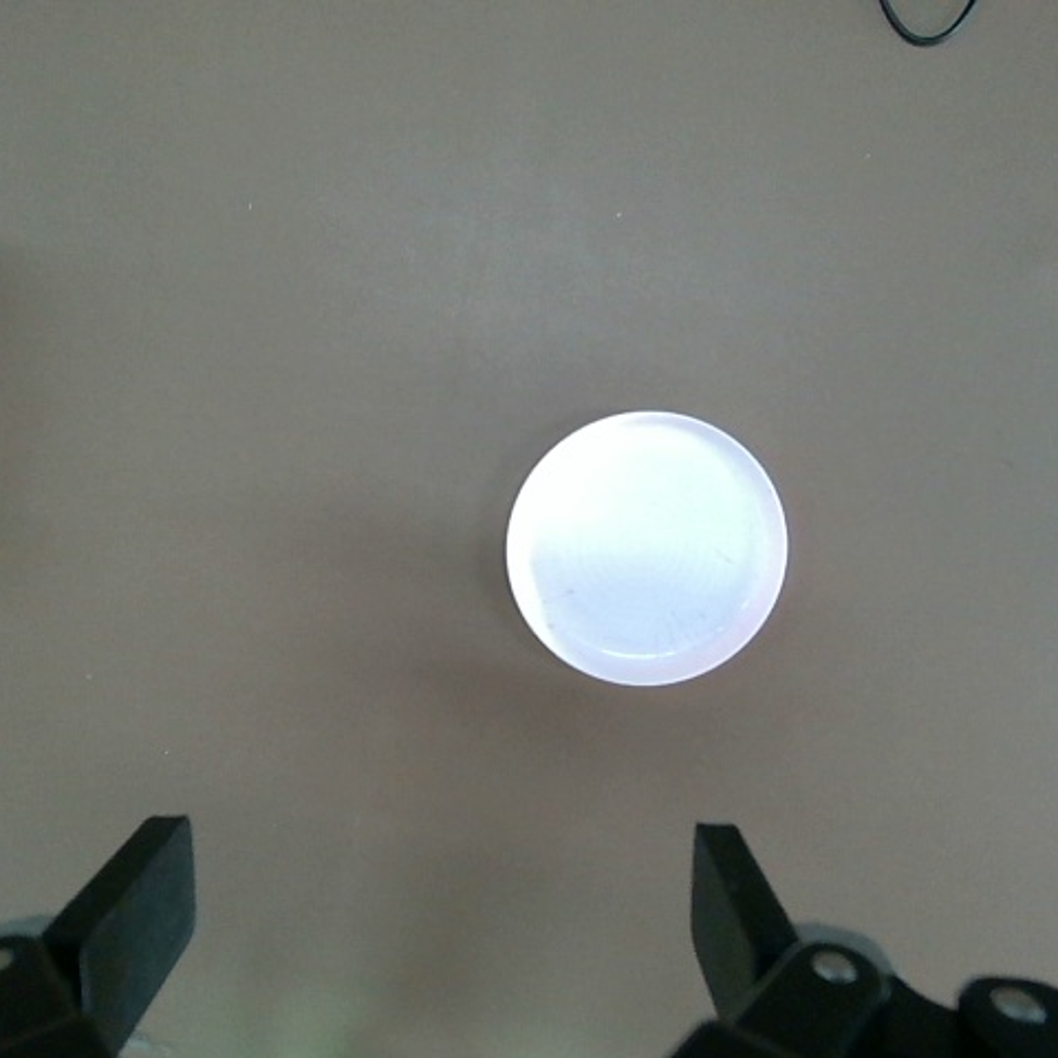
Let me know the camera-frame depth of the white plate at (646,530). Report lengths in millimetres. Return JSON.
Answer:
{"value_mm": 572}
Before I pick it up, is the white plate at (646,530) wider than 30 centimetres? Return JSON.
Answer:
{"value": false}
